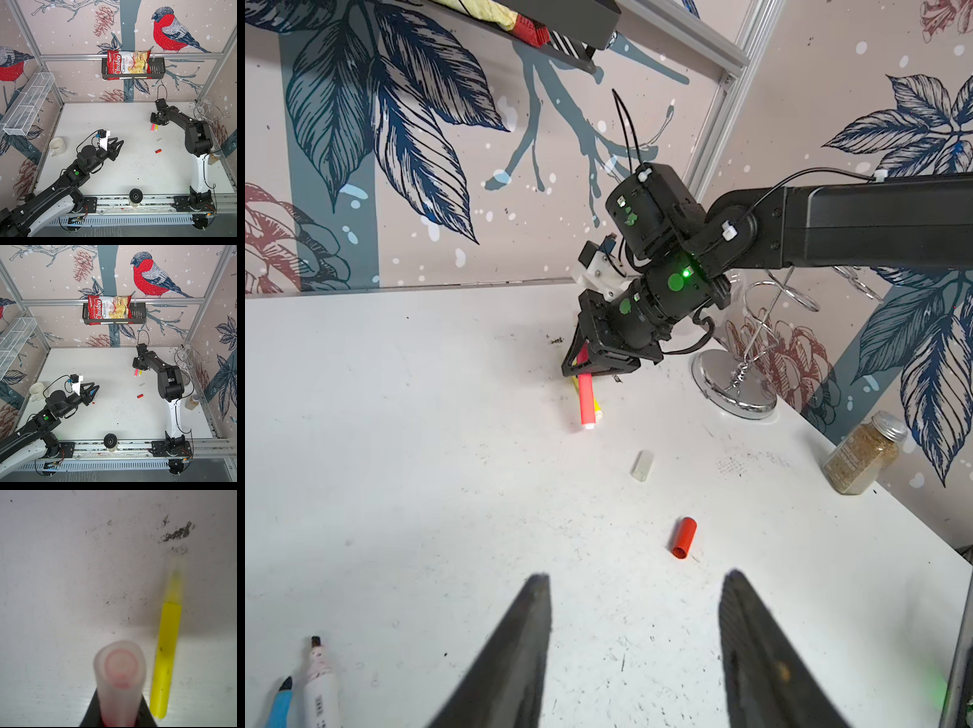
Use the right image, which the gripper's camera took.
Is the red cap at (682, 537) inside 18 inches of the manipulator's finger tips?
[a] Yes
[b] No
[a] Yes
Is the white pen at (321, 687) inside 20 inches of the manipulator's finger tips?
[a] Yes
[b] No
[a] Yes
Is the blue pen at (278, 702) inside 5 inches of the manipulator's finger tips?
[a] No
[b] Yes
[a] No
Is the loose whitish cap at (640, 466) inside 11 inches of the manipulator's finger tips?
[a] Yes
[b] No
[b] No
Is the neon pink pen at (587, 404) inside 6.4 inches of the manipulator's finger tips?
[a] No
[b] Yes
[a] No
